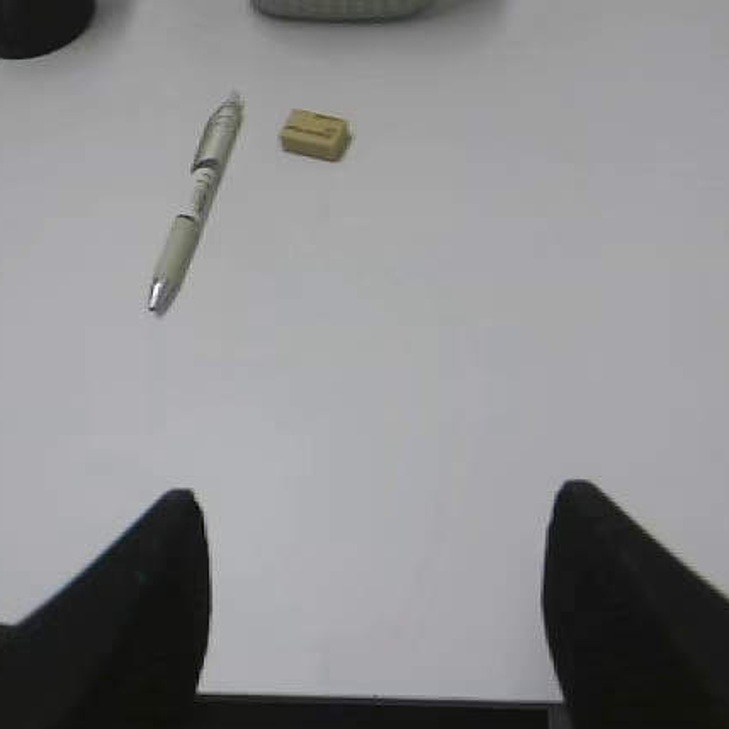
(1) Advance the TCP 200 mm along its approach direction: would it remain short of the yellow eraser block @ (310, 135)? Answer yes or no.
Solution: yes
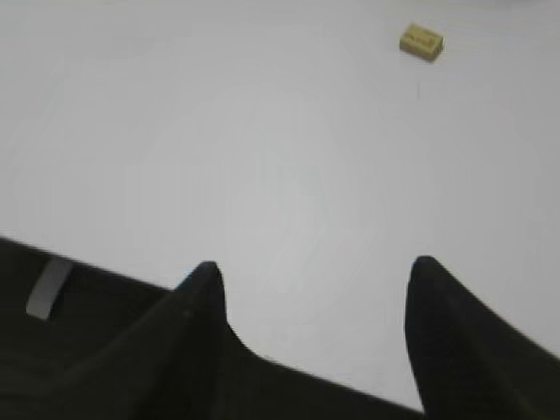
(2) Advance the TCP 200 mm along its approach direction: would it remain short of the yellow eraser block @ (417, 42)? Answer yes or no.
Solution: yes
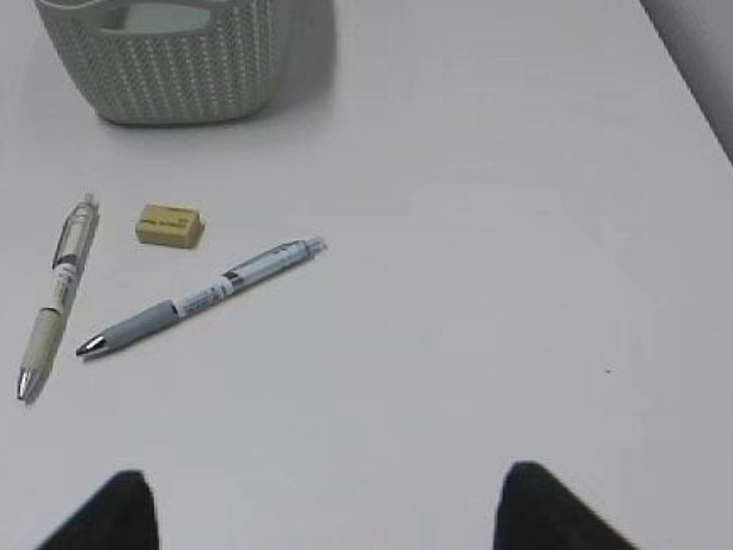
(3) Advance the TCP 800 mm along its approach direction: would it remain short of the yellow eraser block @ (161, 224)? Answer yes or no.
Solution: no
